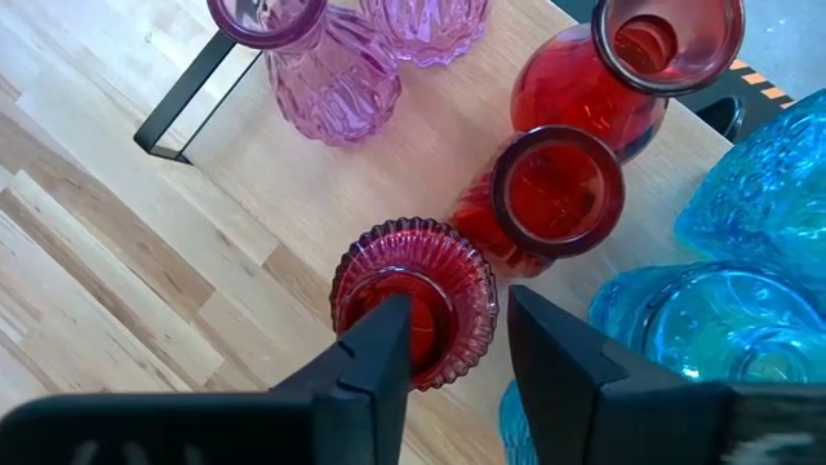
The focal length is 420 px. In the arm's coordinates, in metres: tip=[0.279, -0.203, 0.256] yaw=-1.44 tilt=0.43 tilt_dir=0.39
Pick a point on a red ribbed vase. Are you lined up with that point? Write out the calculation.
Red ribbed vase: at (413, 279)
Going straight down, the gripper lands at: (468, 270)
Error right in the image ≈ -0.012 m
Error up in the image ≈ 0.007 m (measured parallel to the ground, though from here the point appears below the landing spot)
Image right, in the arm's axes = (cos(yaw), sin(yaw)) = (cos(-1.44), sin(-1.44)) = (0.130, -0.991)
Image up, in the arm's axes = (-sin(yaw), cos(yaw)) = (0.991, 0.130)
Move = error right × image right + error up × image up = -0.012 × (0.130, -0.991) + 0.007 × (0.991, 0.130) = (0.005, 0.013) m
New position = tip + move = (0.279, -0.203) + (0.005, 0.013) = (0.284, -0.190) m
Distance to move = √(0.005² + 0.013²) = 0.014 m
Lined up (within 0.02 m)? 0.014 < 0.02, so yes
